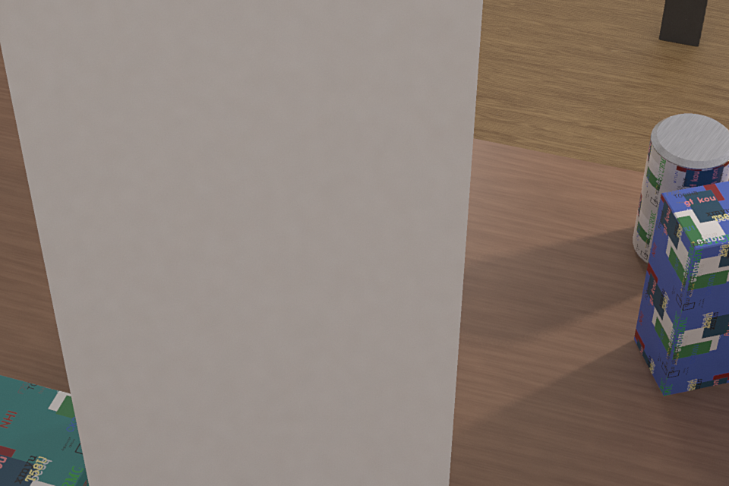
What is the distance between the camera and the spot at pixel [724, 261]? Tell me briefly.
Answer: About 107.0 centimetres from the camera.
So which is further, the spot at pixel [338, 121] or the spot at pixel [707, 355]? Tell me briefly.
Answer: Looks like the spot at pixel [707, 355].
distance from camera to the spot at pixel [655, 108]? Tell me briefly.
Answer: About 286.5 centimetres from the camera.
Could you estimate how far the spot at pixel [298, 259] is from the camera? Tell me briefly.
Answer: 71.0 centimetres, roughly.
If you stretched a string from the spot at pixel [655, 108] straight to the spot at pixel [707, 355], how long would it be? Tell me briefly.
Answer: Looks like 178.0 centimetres.
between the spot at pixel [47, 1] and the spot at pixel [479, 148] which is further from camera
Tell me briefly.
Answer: Farther: the spot at pixel [479, 148]
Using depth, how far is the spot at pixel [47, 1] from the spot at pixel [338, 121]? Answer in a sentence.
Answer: I'd say 13.1 centimetres.
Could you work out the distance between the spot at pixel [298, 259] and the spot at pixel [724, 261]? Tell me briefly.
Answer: Around 45.9 centimetres.
